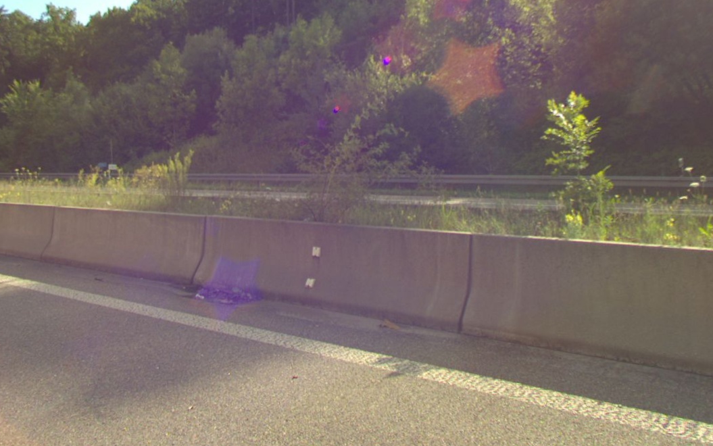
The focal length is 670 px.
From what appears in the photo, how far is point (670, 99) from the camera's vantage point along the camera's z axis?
23897mm

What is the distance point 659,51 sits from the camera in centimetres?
2355

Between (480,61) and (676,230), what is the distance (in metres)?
24.0

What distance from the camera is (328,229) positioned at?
714cm

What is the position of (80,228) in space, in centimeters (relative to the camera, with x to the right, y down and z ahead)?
(-413, 9, 969)

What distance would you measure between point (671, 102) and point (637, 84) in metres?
1.23

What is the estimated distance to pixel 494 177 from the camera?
29236 mm

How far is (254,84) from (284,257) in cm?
3298

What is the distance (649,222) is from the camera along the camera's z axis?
6266mm

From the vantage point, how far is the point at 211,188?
9225mm

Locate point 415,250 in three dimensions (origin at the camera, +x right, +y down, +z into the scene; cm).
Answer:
(53, 24, 649)

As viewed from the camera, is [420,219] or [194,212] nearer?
[420,219]

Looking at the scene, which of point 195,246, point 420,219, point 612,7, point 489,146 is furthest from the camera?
point 489,146

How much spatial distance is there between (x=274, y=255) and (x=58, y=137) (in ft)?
151

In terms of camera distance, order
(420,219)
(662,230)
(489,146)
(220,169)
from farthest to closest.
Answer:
(220,169) → (489,146) → (420,219) → (662,230)

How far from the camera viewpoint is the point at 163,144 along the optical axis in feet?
168

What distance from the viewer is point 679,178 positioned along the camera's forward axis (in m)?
22.0

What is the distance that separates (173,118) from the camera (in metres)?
43.1

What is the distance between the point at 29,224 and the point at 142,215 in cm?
299

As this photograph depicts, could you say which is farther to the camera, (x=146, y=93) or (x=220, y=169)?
(x=146, y=93)

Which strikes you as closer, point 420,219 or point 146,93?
point 420,219

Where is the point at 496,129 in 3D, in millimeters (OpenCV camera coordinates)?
(6284, -4192, 31559)

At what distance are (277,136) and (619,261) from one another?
111ft
